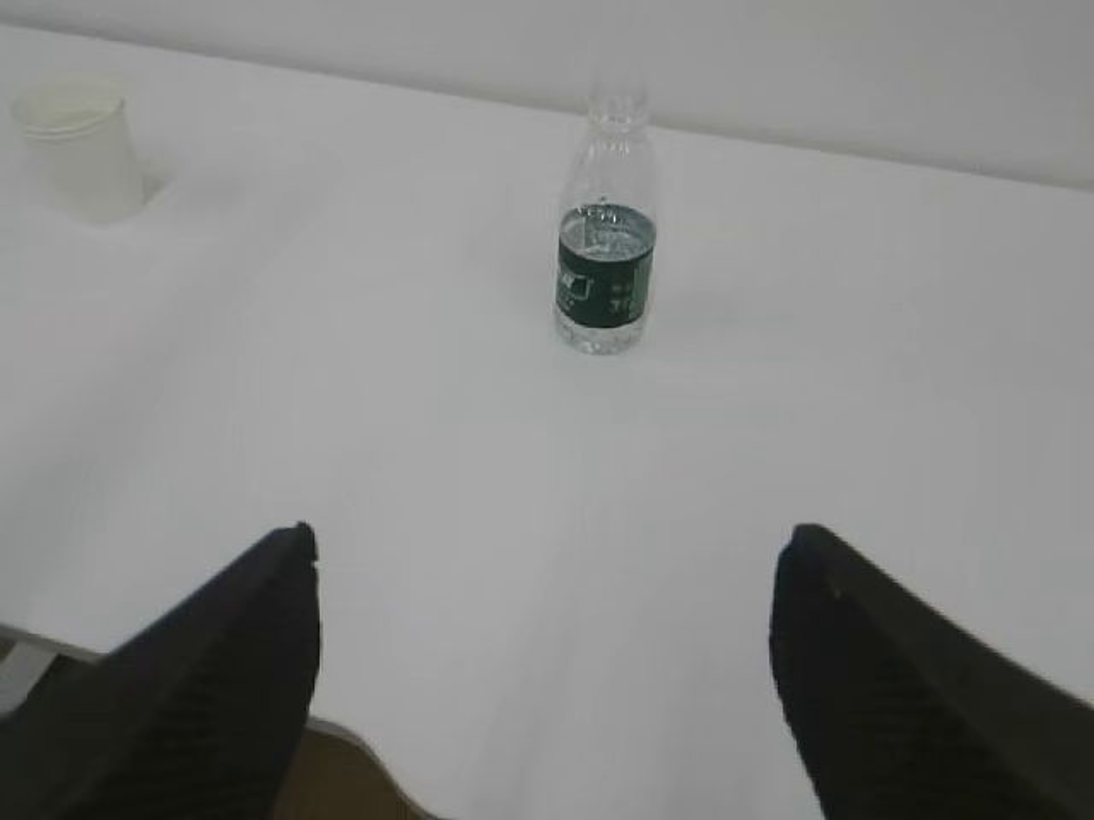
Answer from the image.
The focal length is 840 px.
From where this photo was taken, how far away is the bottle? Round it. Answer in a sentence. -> The camera is 47 centimetres from the bottle.
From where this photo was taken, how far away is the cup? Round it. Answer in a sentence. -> The camera is 59 centimetres from the cup.
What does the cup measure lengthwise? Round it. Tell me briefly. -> 12 centimetres end to end.
